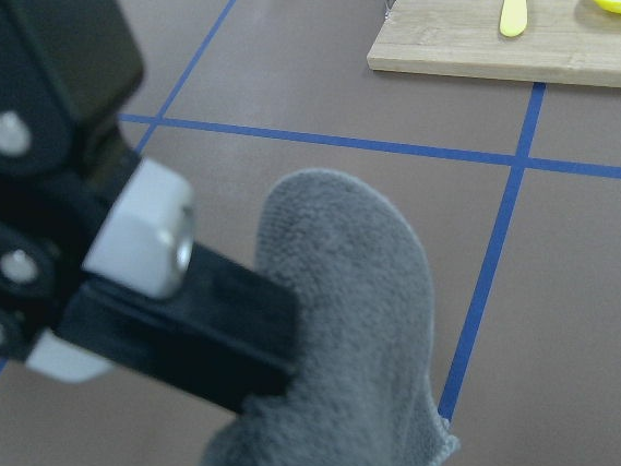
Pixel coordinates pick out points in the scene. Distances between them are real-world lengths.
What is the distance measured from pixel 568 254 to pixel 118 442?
360mm

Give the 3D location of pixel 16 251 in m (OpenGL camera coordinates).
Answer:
(-0.053, -0.003, -0.092)

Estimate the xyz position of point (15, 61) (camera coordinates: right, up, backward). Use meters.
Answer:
(-0.043, 0.025, -0.075)

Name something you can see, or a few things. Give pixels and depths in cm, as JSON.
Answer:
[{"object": "cloth", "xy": [356, 335], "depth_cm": 12.6}]

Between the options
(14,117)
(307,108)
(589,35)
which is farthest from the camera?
(307,108)

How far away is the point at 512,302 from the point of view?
1.109 feet

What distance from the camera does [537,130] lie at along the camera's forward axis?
39.6 centimetres

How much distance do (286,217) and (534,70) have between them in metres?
0.356

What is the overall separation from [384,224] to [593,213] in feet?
0.888

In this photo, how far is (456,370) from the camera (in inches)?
12.96

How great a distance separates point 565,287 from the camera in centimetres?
33.0

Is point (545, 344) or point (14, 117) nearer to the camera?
point (14, 117)

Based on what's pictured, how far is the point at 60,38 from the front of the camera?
0.078m

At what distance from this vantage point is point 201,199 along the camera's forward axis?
1.613ft

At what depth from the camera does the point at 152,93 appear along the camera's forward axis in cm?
61.0

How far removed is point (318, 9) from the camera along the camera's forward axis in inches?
22.68

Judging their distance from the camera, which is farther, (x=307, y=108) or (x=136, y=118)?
(x=136, y=118)

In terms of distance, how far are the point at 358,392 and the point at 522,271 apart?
0.863 feet
